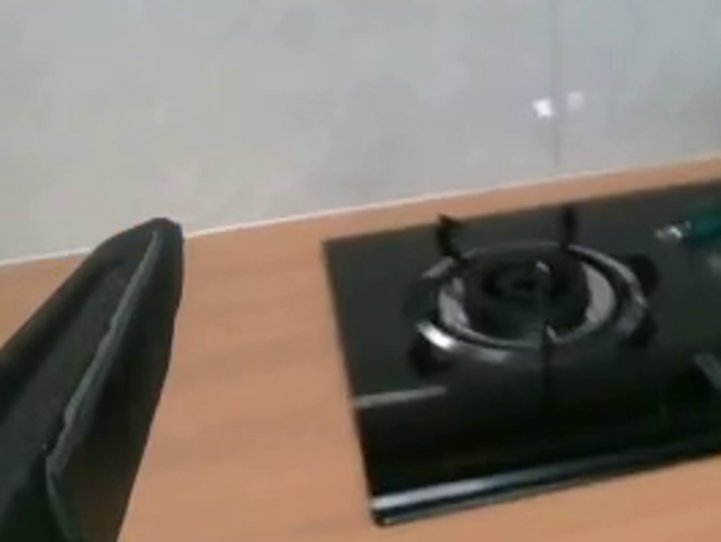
How far away from the viewer does point (406, 303) sit?
A) 75 cm B) 45 cm
A) 75 cm
Guess how far point (189, 374) is from the lens.
A) 71 cm B) 38 cm C) 134 cm D) 20 cm
A) 71 cm
does the hob seen at (681, 341) exceed 30 cm in distance from the camera
A) Yes B) No
A) Yes
How far is the hob seen at (681, 341) from point (246, 535)?
A) 64 cm B) 35 cm
B) 35 cm
Taking depth into account, what's the distance between point (406, 303) and point (425, 39)?
A) 121 cm B) 76 cm C) 30 cm D) 47 cm
C) 30 cm
Report the point-to-point distance between point (189, 374) and point (534, 287).
A) 57 cm B) 28 cm C) 115 cm D) 14 cm
B) 28 cm
I'd like the distance from the camera to point (1, 192).
A) 53 cm B) 30 cm C) 93 cm D) 163 cm
C) 93 cm
